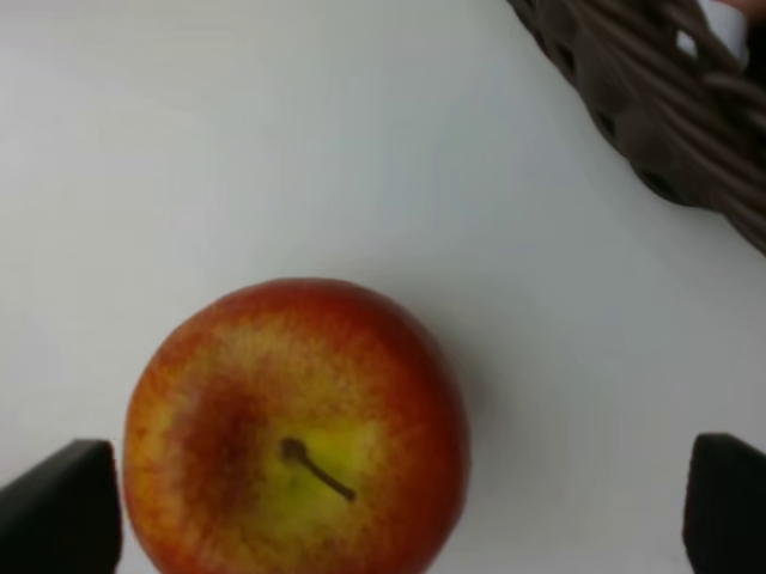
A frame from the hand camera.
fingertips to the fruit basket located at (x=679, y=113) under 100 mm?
yes
